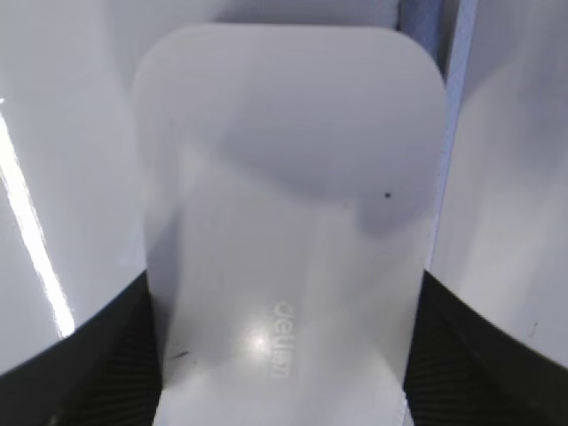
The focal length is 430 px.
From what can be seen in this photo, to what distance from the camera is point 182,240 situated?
0.090m

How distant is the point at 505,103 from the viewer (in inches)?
5.21

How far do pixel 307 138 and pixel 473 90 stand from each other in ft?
0.239

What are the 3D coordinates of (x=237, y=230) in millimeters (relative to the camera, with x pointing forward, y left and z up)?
(89, 10, -7)

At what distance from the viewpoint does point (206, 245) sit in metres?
0.090

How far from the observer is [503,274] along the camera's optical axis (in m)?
0.166

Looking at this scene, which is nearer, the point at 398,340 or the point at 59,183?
the point at 398,340

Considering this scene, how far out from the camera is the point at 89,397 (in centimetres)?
6.7

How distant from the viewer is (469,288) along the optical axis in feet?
0.554

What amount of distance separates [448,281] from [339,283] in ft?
0.298

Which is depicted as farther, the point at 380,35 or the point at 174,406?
the point at 174,406

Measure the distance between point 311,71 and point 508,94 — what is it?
80 millimetres

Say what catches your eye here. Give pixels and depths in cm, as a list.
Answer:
- eraser (289, 203): 8.7 cm

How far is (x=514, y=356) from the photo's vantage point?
0.244ft

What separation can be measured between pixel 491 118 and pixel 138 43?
105mm

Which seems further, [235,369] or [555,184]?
[555,184]

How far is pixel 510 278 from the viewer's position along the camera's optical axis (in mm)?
166

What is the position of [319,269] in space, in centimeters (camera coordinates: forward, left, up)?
(9.2, -0.7, -1.5)
